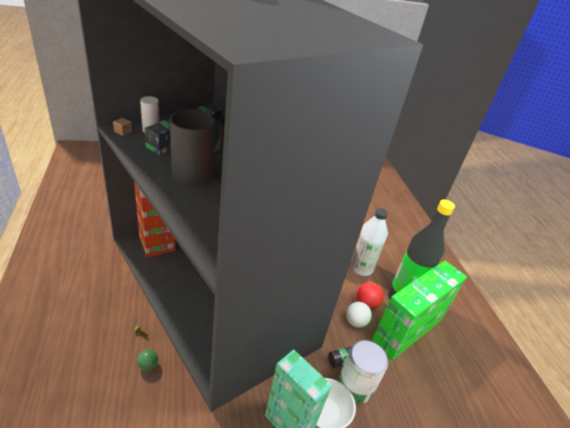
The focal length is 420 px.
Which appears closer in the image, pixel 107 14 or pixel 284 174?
pixel 284 174

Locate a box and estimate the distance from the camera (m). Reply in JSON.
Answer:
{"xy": [296, 394], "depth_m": 0.677}

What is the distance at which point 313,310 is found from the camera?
79.0cm

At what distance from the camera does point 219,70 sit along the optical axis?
37.52 inches

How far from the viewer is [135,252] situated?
1053mm

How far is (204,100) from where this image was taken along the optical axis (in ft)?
3.275

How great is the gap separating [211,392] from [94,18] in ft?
2.289

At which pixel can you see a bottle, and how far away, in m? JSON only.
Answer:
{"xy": [370, 244], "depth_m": 1.051}

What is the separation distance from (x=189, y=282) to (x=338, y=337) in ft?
1.215

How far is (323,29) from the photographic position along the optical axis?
1.700ft

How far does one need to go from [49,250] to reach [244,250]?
70.7 centimetres

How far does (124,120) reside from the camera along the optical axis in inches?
34.06

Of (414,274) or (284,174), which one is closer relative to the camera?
(284,174)

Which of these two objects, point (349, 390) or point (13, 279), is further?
point (13, 279)

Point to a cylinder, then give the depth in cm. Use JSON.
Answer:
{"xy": [149, 111], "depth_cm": 85.5}

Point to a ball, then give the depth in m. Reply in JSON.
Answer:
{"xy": [147, 359], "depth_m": 0.808}

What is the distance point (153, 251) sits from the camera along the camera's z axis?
41.11 inches

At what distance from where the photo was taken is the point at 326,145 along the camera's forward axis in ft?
1.738

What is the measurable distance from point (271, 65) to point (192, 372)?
0.640 meters

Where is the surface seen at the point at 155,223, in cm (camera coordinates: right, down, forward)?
(-30.3, 2.3, 99.4)

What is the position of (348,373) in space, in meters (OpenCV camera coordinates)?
(0.121, 0.302, 0.804)
